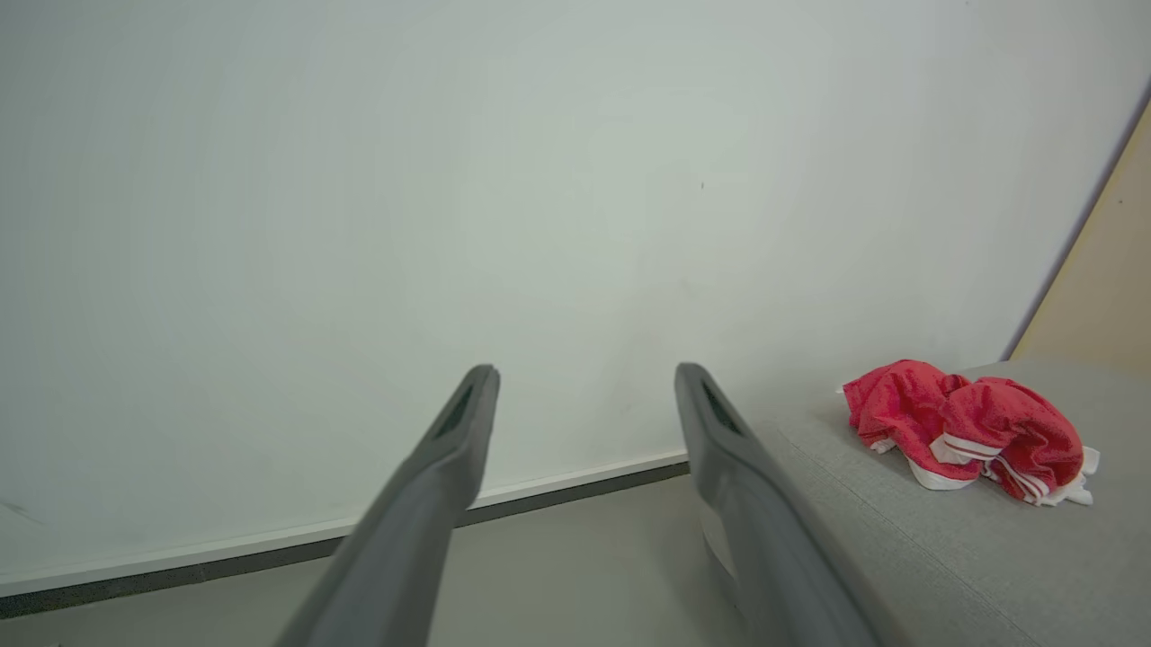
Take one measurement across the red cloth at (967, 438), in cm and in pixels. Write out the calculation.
Actual span ≈ 12.1 cm
Opposite edges: (958, 487), (979, 379)
Span in pixels = √((979 - 958)² + (487 - 379)²) = 110 px
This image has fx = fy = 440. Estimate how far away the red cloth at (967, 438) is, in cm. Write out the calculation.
Distance = focal length × actual span / span in pixels = 440 × 12.1 / 110 = 48.4 cm
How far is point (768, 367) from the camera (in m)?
0.92
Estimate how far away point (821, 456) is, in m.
0.54
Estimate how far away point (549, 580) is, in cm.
69.7
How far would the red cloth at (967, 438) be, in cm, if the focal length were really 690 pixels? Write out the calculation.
Distance = focal length × actual span / span in pixels = 690 × 12.1 / 110 = 75.9 cm
